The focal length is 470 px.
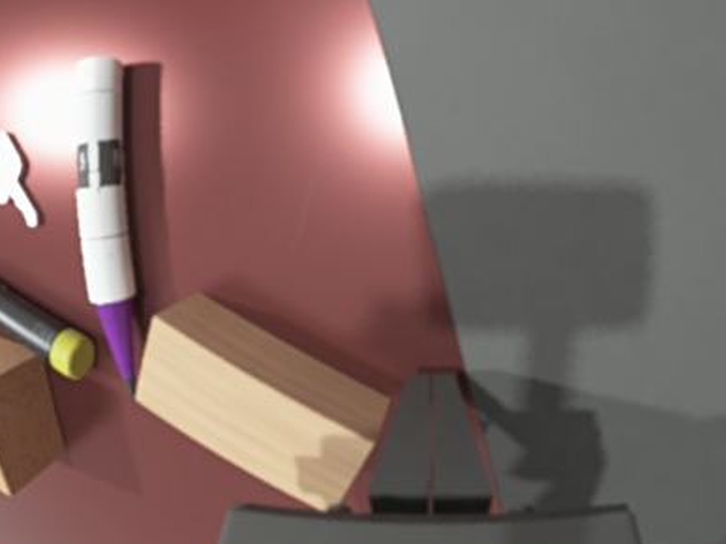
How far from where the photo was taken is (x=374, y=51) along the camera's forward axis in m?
0.120

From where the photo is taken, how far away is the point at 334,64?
0.123 metres

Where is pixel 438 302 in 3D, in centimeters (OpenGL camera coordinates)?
(2.1, -0.9, -13.2)

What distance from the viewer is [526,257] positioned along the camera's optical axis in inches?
4.89

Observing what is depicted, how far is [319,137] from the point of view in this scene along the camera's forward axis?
0.423 feet

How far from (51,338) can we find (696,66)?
23.7 cm

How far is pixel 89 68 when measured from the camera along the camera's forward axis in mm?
123

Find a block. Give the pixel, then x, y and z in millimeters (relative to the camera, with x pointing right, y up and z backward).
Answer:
(259, 400), at (-29, -35, -122)

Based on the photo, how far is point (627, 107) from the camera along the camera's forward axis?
0.108m

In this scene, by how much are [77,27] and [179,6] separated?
5.0cm

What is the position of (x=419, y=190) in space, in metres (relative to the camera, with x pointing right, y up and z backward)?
(0.015, 0.022, -0.127)

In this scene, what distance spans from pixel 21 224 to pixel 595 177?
0.708 ft

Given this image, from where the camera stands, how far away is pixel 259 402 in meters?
0.122

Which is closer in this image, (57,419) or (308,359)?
(308,359)

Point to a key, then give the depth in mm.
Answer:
(10,175), 156 mm

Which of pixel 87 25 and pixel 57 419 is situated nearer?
pixel 87 25

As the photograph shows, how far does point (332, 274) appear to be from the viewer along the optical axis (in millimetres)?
137

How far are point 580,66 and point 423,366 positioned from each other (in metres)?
0.098

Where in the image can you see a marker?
[105,205]
